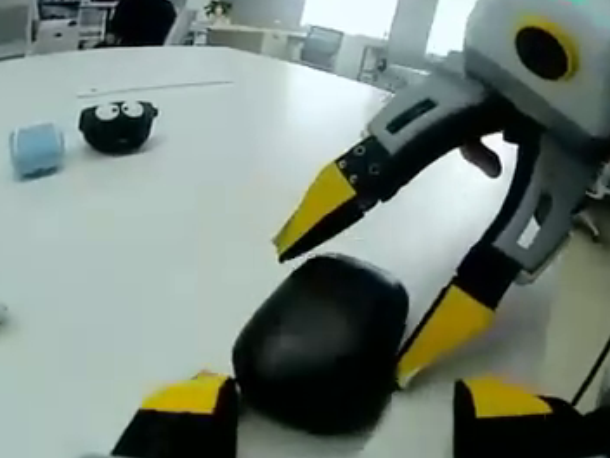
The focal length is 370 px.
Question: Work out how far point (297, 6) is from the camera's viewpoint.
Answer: Depth: 502.1 cm.

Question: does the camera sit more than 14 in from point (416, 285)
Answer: No.

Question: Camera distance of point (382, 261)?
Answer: I'd estimate 22.2 cm.

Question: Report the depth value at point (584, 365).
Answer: Looks like 112.2 cm.

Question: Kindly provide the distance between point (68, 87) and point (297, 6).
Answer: My estimate is 562.6 cm.

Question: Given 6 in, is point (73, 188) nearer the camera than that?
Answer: No.

